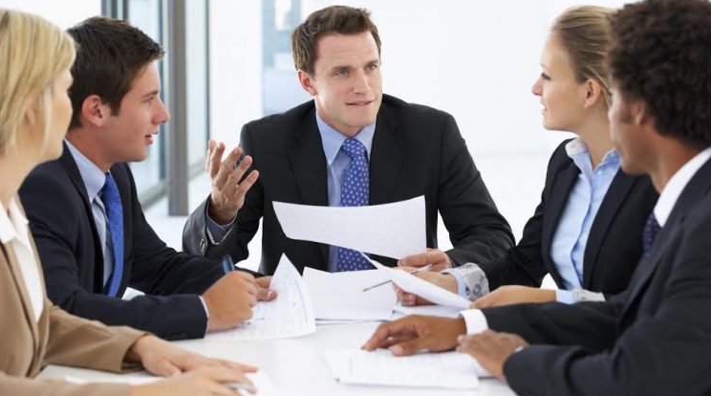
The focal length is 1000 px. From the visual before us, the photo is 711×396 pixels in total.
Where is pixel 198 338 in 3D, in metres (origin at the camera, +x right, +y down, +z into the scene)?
(-0.32, 0.28, 2.00)

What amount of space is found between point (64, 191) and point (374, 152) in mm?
1150

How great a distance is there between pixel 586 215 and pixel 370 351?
79 centimetres

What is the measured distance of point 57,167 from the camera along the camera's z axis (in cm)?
214

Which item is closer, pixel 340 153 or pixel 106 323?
pixel 106 323

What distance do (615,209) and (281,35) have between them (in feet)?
38.4

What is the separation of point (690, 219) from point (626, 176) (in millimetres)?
802

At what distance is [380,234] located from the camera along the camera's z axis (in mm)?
2474

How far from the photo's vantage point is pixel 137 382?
170cm

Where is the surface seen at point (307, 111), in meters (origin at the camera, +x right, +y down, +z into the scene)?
(-0.15, -0.27, 3.15)

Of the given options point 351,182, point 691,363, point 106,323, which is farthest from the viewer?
point 351,182

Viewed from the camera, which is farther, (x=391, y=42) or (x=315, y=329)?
(x=391, y=42)

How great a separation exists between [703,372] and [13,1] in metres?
3.29

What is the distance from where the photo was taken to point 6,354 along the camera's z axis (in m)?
1.53

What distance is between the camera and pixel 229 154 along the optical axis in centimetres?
258

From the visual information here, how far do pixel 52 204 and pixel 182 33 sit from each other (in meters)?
5.82

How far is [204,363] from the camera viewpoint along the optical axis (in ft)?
5.70

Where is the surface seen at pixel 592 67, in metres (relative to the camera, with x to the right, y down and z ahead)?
(0.56, -0.31, 2.35)

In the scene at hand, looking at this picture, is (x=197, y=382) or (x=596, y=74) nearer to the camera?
(x=197, y=382)

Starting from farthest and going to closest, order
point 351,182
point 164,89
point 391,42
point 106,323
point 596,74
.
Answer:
point 391,42 → point 164,89 → point 351,182 → point 596,74 → point 106,323

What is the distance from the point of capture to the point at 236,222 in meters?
2.86

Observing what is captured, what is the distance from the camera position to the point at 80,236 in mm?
2144

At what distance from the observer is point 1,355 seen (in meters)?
1.53
